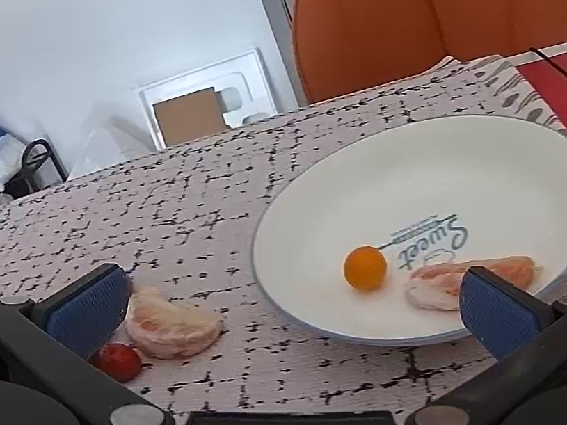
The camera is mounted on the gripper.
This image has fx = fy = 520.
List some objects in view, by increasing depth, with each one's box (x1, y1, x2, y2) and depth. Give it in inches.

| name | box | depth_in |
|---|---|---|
| raw meat piece | [406, 256, 541, 312] | 9.8 |
| orange ball | [344, 246, 388, 291] | 11.1 |
| red cherry tomato | [90, 343, 142, 383] | 11.2 |
| raw meat piece | [125, 288, 222, 359] | 11.7 |
| brown cardboard box | [153, 88, 229, 146] | 72.8 |

